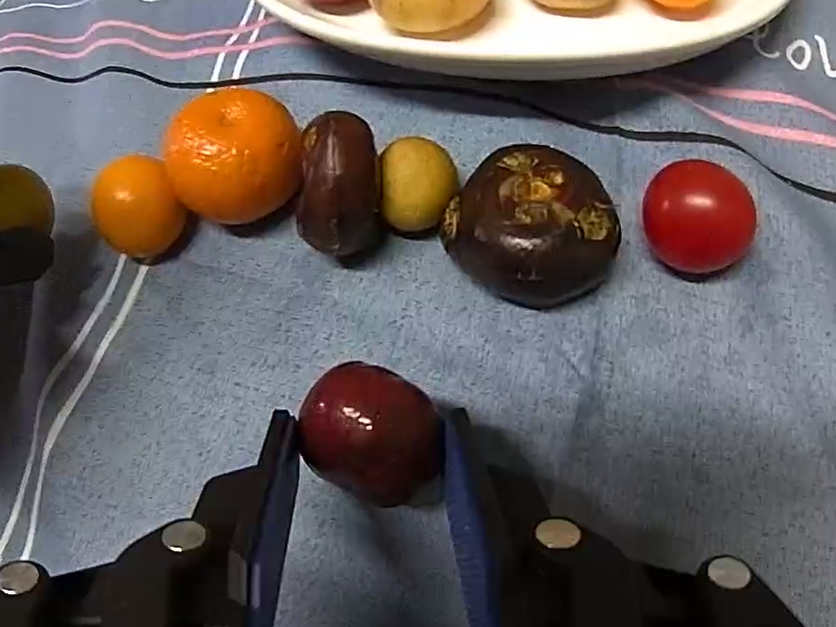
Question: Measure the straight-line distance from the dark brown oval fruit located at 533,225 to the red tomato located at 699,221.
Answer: ~1.7 inches

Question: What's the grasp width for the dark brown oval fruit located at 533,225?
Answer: ~1.7 inches

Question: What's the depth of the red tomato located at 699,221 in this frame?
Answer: ~5.0 inches

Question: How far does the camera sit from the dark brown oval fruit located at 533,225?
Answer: ~5.5 inches

